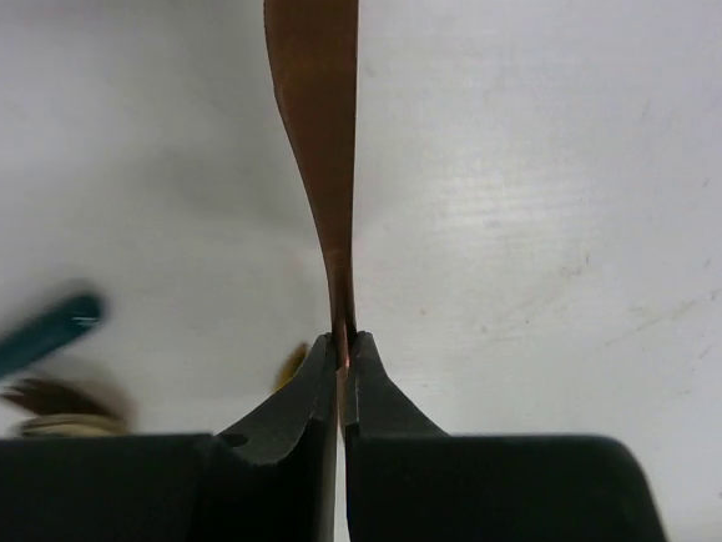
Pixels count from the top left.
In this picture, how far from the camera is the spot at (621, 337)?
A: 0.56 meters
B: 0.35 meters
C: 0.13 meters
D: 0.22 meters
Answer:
D: 0.22 meters
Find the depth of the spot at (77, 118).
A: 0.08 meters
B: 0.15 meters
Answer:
B: 0.15 meters
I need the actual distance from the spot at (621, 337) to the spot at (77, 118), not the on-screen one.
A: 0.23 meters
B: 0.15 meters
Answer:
A: 0.23 meters
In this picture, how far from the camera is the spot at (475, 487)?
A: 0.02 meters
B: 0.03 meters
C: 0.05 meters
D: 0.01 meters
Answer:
B: 0.03 meters
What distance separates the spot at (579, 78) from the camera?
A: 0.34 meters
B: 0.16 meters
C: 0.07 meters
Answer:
B: 0.16 meters
